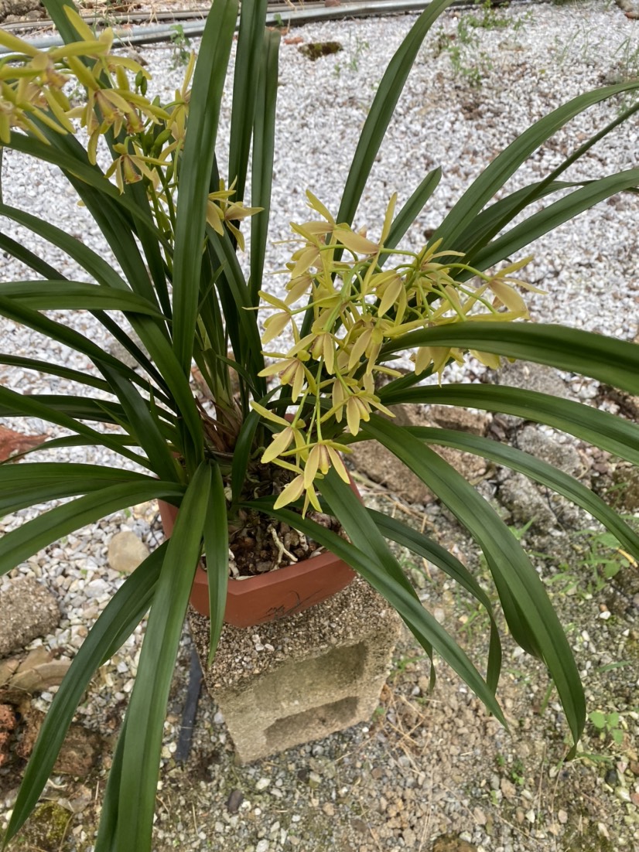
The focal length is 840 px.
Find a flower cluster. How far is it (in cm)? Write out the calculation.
Location: (361, 332)
Edge pixels: (261, 460), (438, 243)
Apparent size = √((438 - 261)² + (460 - 243)²) = 280 px
Physical size ≈ 19.5 cm
Depth = focal length × physical size / apparent size = 840 × 19.5 / 280 = 58.5 cm
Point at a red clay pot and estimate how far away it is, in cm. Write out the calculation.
Location: (270, 584)
Edge pixels: (195, 577), (346, 584)
Apparent size = √((346 - 195)² + (584 - 577)²) = 151 px
Physical size ≈ 14.3 cm
Depth = focal length × physical size / apparent size = 840 × 14.3 / 151 = 79.5 cm
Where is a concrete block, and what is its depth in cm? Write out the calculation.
Location: (300, 670)
Edge pixels: (220, 708), (401, 625)
Apparent size = √((401 - 220)² + (708 - 625)²) = 199 px
Physical size ≈ 20.8 cm
Depth = focal length × physical size / apparent size = 840 × 20.8 / 199 = 87.8 cm
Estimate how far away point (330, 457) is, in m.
0.587
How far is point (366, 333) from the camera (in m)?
0.579
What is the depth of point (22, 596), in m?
1.070
